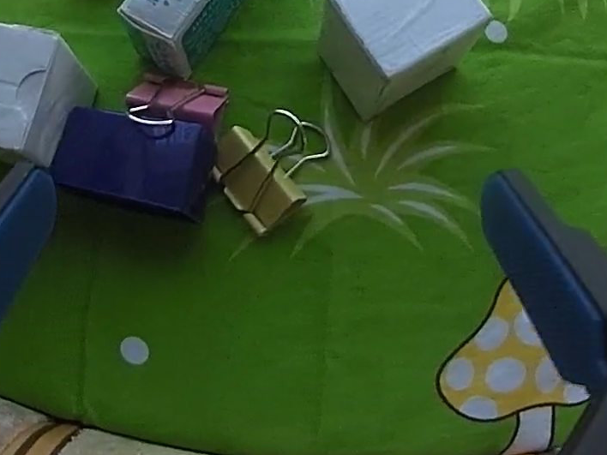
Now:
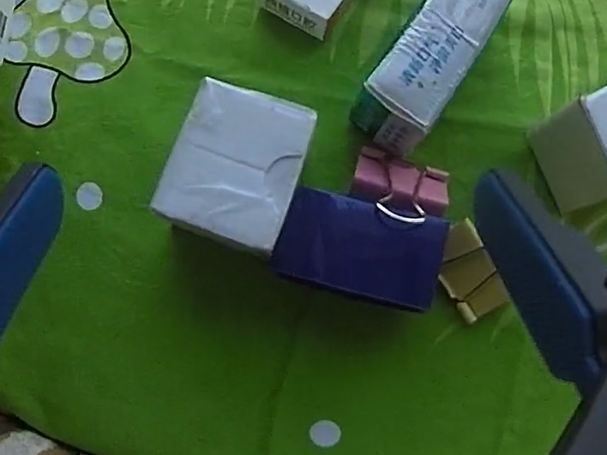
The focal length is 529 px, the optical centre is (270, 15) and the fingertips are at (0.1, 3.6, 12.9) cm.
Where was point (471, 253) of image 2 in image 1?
[244, 159]
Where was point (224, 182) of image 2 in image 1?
out of view
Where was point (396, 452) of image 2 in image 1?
[207, 374]
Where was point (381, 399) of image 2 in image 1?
[185, 317]
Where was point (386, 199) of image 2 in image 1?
[139, 108]
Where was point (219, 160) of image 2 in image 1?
out of view
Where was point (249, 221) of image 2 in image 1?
[3, 127]
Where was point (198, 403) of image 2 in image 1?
[24, 319]
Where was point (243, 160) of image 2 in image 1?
[3, 79]
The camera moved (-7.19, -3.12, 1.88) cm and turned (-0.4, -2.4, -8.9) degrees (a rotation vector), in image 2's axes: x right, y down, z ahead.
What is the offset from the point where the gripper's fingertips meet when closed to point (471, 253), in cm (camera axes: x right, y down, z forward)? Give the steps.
Match in image 1: (244, 159)
Lens distortion: too large to triangulate
Estimated depth ≈ 14.6 cm
Right of the camera ≈ 6.3 cm
Down from the camera ≈ 7.5 cm
Offset = (right, down, depth) - fingertips = (6.3, 7.5, 14.6) - (0.1, 3.6, 12.9) = (6.2, 3.9, 1.7) cm
Between the fingers? no
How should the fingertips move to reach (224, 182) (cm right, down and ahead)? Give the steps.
Match in image 1: out of view, so can't triangulate
Estimated depth ≈ 13.0 cm
Right of the camera ≈ -1.2 cm
Down from the camera ≈ 4.3 cm
Offset = (right, down, depth) - fingertips = (-1.2, 4.3, 13.0) - (0.1, 3.6, 12.9) = (-1.3, 0.7, 0.1) cm
Between the fingers? yes
